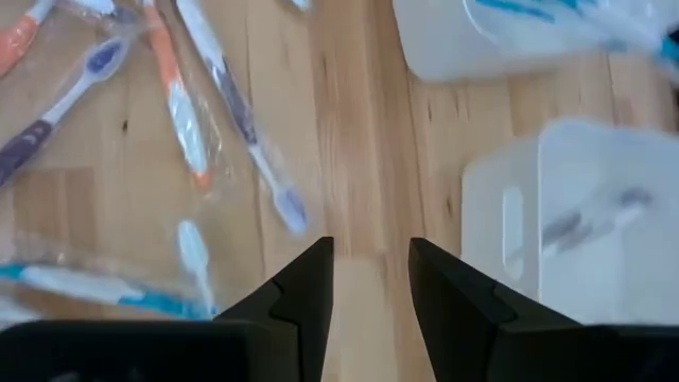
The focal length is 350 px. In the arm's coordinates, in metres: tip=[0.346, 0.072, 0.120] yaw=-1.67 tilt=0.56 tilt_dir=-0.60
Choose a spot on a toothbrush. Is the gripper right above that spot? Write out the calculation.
Toothbrush: at (289, 203)
Where the gripper would land: (299, 242)
Error right in the picture ≈ -0.009 m
Error up in the picture ≈ 0.025 m
Picture right, in the arm's axes = (cos(yaw), sin(yaw)) = (cos(-1.67), sin(-1.67)) = (-0.099, -0.995)
Picture up, in the arm's axes = (-sin(yaw), cos(yaw)) = (0.995, -0.099)
Move = error right × picture right + error up × picture up = -0.009 × (-0.099, -0.995) + 0.025 × (0.995, -0.099) = (0.026, 0.006) m
Target = tip + move = (0.346, 0.072) + (0.026, 0.006) = (0.372, 0.078) m
Distance to move = √(0.026² + 0.006²) = 0.027 m
Lined up (within 0.02 m)? 0.027 ≥ 0.02, so no
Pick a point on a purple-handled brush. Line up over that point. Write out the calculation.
Purple-handled brush: at (107, 54)
Where the gripper would land: (299, 242)
Error right in the picture ≈ -0.122 m
Error up in the picture ≈ 0.112 m
Picture right, in the arm's axes = (cos(yaw), sin(yaw)) = (cos(-1.67), sin(-1.67)) = (-0.099, -0.995)
Picture up, in the arm's axes = (-sin(yaw), cos(yaw)) = (0.995, -0.099)
Move = error right × picture right + error up × picture up = -0.122 × (-0.099, -0.995) + 0.112 × (0.995, -0.099) = (0.124, 0.110) m
Target = tip + move = (0.346, 0.072) + (0.124, 0.110) = (0.470, 0.182) m
Distance to move = √(0.124² + 0.110²) = 0.166 m
Already lined up (within 0.02 m)? 0.166 ≥ 0.02, so no
